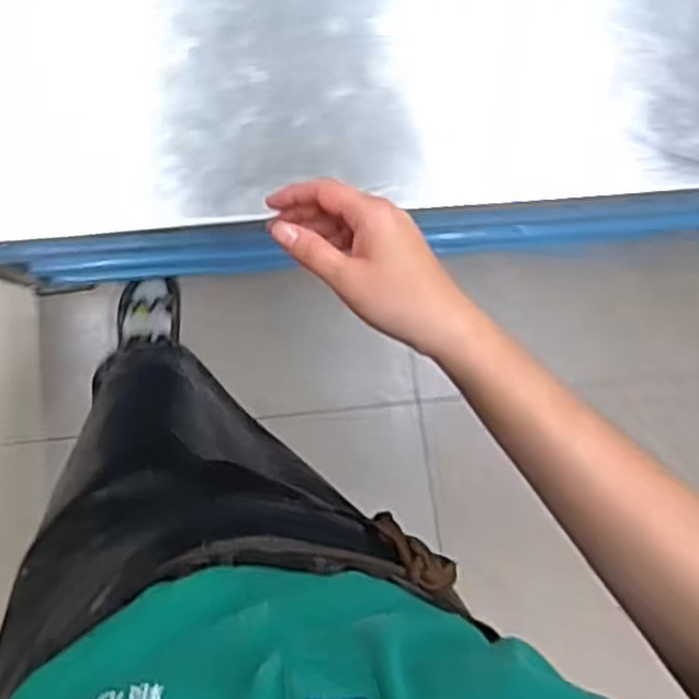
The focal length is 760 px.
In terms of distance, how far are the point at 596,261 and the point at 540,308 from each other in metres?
0.134

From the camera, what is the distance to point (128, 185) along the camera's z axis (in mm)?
559

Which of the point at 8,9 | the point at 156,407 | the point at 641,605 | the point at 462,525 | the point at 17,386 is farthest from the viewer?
the point at 462,525

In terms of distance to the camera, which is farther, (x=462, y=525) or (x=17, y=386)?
(x=462, y=525)

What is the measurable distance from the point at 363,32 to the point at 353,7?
2.3 centimetres

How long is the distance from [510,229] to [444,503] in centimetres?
61.5

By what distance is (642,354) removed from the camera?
1.636 meters

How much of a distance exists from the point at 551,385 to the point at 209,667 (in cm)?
23.9

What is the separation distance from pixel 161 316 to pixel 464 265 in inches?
23.15

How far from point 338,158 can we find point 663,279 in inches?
45.47

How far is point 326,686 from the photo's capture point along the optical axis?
0.922 feet

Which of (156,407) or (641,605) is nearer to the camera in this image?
(641,605)

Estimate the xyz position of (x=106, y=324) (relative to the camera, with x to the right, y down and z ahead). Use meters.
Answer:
(-0.438, -0.044, 1.352)

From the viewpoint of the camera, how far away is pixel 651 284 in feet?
5.230

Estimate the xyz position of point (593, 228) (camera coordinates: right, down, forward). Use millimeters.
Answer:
(292, -161, 1029)

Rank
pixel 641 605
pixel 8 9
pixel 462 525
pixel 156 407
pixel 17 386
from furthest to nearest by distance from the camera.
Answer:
pixel 462 525 > pixel 17 386 > pixel 156 407 > pixel 8 9 > pixel 641 605

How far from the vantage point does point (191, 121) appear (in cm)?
56.2

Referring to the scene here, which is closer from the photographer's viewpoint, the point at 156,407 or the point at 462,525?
the point at 156,407

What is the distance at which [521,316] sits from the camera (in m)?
1.605

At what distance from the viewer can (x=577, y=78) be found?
674 millimetres

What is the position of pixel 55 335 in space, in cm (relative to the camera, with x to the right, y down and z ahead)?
(-52.7, -2.2, 132.9)

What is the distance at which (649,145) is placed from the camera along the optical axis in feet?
2.204

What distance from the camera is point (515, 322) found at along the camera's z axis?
5.295 feet
